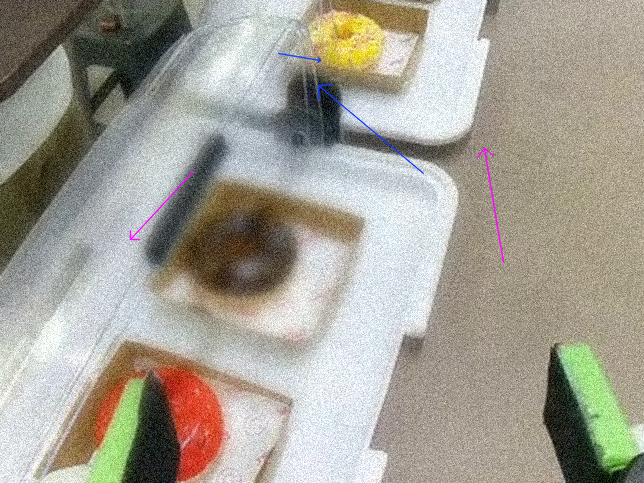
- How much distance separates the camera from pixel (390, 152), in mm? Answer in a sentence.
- It's about 674mm away.
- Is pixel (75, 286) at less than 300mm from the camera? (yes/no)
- no
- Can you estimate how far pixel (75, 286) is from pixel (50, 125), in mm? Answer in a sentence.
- I'd say 569mm.
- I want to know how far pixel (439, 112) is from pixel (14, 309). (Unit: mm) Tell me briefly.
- Straight line: 468mm.
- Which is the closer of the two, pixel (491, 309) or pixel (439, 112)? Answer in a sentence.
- It looks like pixel (491, 309) is nearer.
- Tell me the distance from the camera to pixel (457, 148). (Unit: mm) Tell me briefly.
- Around 678mm.
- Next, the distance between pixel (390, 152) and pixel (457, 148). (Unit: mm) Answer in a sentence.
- It comes to 68mm.
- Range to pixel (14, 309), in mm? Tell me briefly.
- Approximately 381mm.
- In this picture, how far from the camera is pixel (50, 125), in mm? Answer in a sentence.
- The depth is 873mm.
